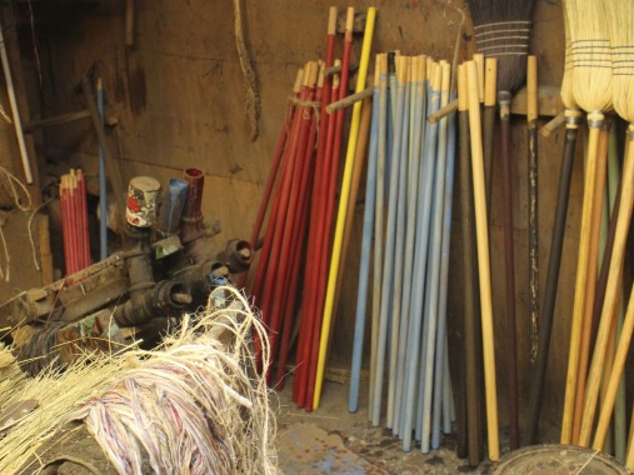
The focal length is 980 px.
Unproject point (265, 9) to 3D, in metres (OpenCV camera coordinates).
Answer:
(-0.25, -1.09, 4.65)

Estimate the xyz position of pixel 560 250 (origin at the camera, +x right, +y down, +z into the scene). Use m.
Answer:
(0.89, 0.05, 3.56)

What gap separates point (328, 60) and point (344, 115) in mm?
252

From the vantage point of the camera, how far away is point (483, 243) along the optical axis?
374cm

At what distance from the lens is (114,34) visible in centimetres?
555

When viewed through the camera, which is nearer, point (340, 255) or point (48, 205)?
point (340, 255)

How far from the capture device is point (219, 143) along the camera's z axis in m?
5.15

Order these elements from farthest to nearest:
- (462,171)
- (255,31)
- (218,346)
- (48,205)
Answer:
(48,205), (255,31), (462,171), (218,346)

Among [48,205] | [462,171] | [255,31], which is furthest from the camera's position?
[48,205]

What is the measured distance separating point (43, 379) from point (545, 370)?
2.11 metres

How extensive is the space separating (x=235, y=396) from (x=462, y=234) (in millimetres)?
2141

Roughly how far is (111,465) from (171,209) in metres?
2.32

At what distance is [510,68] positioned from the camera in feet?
11.9

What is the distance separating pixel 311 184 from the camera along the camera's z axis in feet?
14.7

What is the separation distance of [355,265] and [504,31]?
1.45m

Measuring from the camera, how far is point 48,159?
19.0ft

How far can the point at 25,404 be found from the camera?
2.24 metres

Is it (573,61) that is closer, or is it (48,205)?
(573,61)

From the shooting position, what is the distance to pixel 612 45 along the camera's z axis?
10.5 feet

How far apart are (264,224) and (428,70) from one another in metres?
1.45

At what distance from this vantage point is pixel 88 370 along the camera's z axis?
2396mm

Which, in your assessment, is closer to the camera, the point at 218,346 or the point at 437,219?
the point at 218,346

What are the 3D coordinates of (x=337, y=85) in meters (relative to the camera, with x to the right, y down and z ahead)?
(0.09, -0.67, 4.27)
